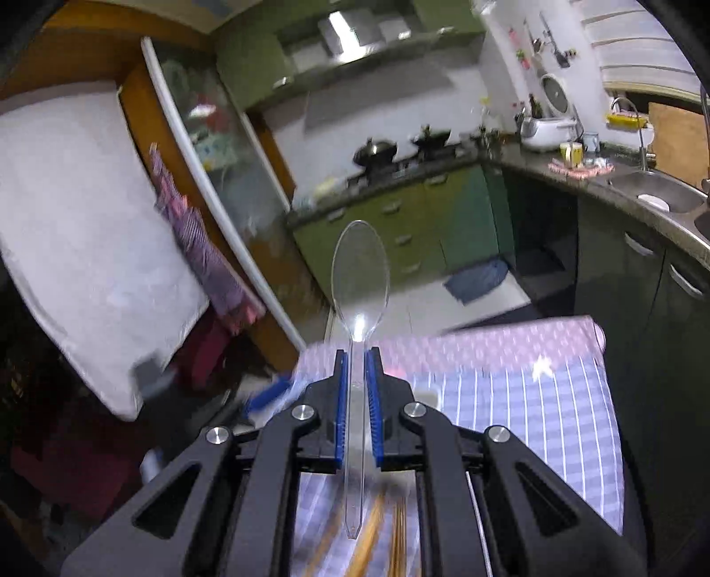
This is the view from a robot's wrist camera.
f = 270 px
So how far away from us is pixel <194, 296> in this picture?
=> 117.9 centimeters
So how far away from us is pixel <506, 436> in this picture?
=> 6.5 centimeters
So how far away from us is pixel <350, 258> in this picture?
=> 13.5 centimeters
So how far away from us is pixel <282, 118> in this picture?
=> 175.3 centimeters
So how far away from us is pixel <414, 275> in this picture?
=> 185.6 centimeters
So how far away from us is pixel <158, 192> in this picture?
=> 102.3 centimeters
